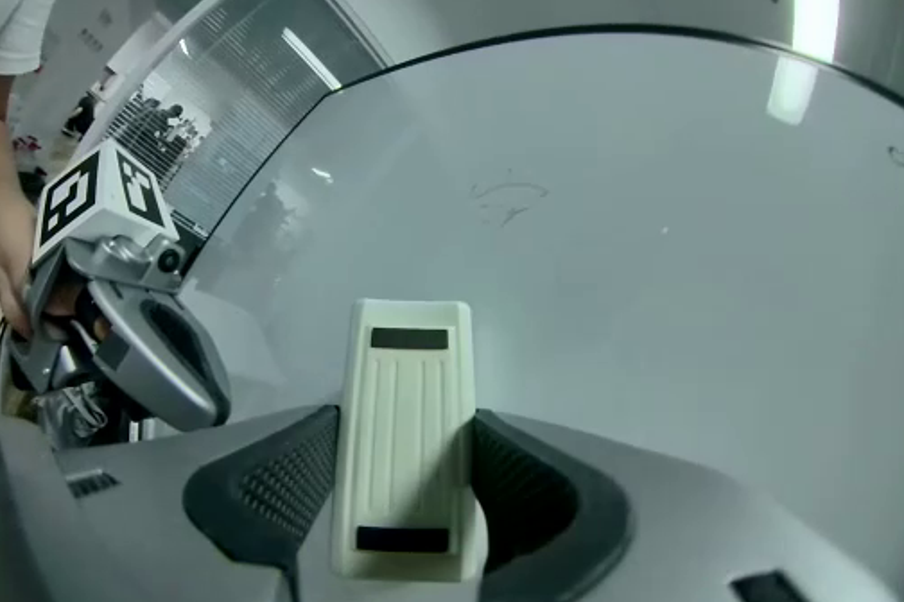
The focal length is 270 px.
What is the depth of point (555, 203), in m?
0.146
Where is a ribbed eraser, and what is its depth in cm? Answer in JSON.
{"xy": [408, 414], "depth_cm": 10.7}
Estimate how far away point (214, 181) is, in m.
1.156
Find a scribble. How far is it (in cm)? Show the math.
Location: (512, 197)
Endpoints: (475, 207), (543, 199)
Apparent span = √((543 - 475)² + (207 - 199)²) = 68 px
Real span ≈ 4.4 cm
Depth = focal length × real span / apparent span = 270 × 4.4 / 68 = 17.5 cm
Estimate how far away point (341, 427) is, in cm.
10.6
